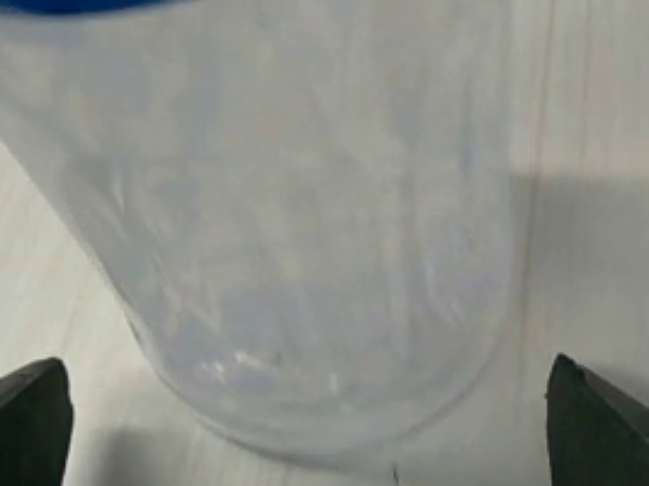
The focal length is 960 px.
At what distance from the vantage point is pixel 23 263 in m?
0.180

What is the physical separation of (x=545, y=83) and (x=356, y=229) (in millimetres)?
92

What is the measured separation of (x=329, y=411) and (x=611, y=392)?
0.043m

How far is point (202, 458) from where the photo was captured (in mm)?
154

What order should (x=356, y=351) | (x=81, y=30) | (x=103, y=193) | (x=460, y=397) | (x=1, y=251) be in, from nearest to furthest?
(x=81, y=30)
(x=103, y=193)
(x=356, y=351)
(x=460, y=397)
(x=1, y=251)

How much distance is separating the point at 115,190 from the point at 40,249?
88 mm

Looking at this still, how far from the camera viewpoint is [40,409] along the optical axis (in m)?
0.135

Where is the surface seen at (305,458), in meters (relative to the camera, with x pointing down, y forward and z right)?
(0.034, 0.152, -0.003)

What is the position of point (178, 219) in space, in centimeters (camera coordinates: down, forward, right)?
(-0.2, 10.3, -1.6)

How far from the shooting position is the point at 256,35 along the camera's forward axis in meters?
0.081

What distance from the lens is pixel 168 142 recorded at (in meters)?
0.091

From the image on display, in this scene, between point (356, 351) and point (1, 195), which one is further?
point (1, 195)

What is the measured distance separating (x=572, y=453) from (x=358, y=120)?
0.202 ft

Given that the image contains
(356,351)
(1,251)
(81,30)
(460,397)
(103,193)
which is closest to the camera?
(81,30)

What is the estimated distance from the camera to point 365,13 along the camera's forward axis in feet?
0.275

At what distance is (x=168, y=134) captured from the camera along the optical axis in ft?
0.297

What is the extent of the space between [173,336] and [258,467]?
32mm

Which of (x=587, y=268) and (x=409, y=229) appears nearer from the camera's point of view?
(x=409, y=229)

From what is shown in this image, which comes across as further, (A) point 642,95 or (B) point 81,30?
(A) point 642,95

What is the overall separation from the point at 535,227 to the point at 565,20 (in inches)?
2.04

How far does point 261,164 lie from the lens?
96 millimetres

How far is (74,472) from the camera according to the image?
0.156 meters

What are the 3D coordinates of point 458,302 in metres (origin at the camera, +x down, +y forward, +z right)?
(0.009, 0.136, 0.019)
